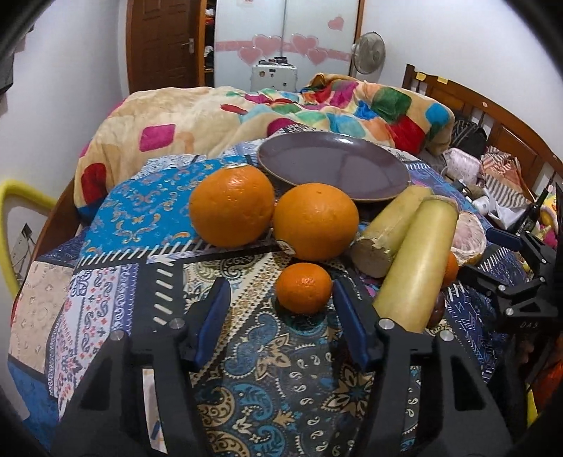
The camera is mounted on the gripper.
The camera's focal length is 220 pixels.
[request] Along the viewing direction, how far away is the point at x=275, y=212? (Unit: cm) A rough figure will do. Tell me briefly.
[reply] From the lens, the point at x=275, y=212 is about 15 cm away.
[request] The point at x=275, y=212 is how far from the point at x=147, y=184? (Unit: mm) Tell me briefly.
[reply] Going straight from the point at x=147, y=184 to the point at x=275, y=212 covers 181 mm.
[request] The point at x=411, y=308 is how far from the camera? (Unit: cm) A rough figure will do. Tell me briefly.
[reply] The point at x=411, y=308 lies at roughly 9 cm from the camera.
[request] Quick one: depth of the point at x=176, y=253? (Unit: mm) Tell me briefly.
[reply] The camera sees the point at x=176, y=253 at a depth of 156 mm.
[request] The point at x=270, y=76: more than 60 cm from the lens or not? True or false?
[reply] true
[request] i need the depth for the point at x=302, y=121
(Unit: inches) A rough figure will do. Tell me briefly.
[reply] Relative to the camera, the point at x=302, y=121 sits at a depth of 21 in.
